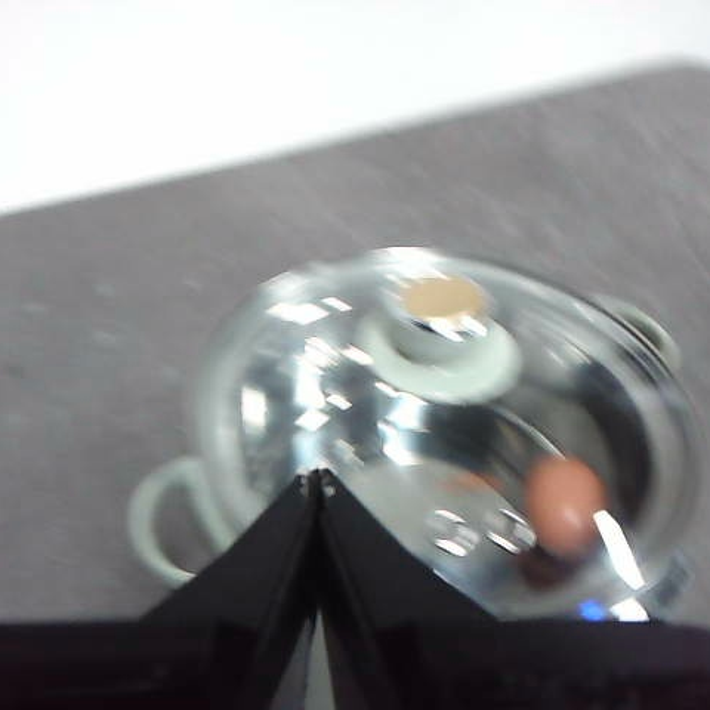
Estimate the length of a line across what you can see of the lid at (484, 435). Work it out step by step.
Physical size: about 24.2 cm
Opposite edges: (213, 341), (690, 506)
Size in the image = sqrt((690 - 213)^2 + (506 - 341)^2) = 505 px
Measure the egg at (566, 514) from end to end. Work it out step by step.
Physical size: about 5.3 cm
Opposite edges: (566, 457), (566, 558)
Size in the image = 558 - 457 = 101 px
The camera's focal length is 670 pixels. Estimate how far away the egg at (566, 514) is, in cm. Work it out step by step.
Depth = focal length * physical size / size in the image = 670 * 5.3 / 101 = 35.2 cm
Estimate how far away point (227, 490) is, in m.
0.297
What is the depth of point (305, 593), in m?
0.106
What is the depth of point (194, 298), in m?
0.637
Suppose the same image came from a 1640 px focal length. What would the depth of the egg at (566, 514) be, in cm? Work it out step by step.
Depth = focal length * physical size / size in the image = 1640 * 5.3 / 101 = 86.1 cm
